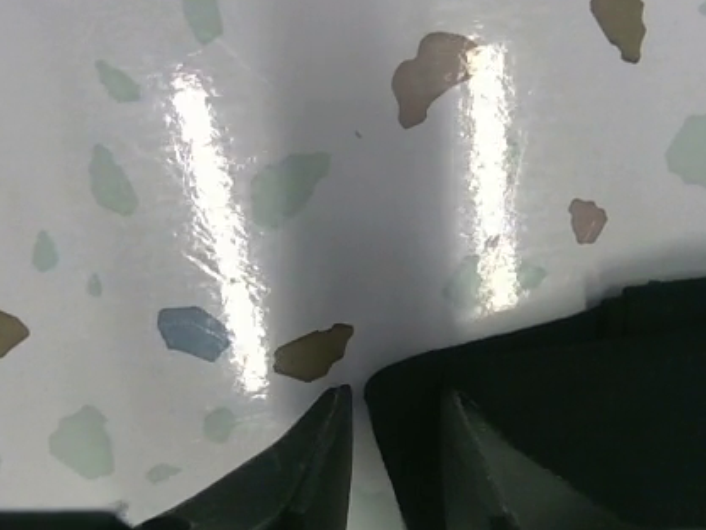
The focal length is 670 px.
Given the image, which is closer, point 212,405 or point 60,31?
point 60,31

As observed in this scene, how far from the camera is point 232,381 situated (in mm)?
149

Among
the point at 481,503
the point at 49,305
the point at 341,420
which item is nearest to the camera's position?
the point at 481,503

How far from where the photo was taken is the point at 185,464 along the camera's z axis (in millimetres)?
157

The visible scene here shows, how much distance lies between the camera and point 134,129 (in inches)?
5.16

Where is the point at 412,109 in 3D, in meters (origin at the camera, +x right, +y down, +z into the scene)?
(0.011, -0.029, 0.129)

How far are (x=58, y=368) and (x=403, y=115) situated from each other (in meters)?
0.092

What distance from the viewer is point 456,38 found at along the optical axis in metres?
0.125

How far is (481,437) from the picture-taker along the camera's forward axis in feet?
0.356

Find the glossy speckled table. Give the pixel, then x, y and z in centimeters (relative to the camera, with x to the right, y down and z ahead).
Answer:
(63, 112), at (-5.4, -2.8, 13.0)

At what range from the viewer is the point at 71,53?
0.127 metres

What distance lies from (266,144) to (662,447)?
10.3 centimetres

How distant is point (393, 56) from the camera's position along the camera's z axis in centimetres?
12.6

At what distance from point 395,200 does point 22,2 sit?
0.245 feet

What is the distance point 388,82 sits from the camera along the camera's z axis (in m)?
0.127

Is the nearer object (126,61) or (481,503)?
(481,503)

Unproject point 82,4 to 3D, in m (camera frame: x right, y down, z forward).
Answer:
(-0.047, -0.045, 0.124)
